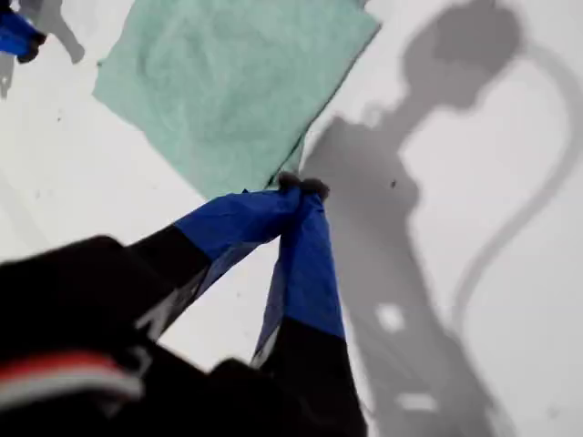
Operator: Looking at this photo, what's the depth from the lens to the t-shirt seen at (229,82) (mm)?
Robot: 295 mm
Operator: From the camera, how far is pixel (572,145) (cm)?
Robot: 21.8 cm
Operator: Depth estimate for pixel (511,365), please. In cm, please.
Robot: 24.0 cm
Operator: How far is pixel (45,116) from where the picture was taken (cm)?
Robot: 40.6 cm
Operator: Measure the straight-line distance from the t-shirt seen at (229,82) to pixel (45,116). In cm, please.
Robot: 21.2 cm
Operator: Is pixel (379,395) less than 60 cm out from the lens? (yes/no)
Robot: yes
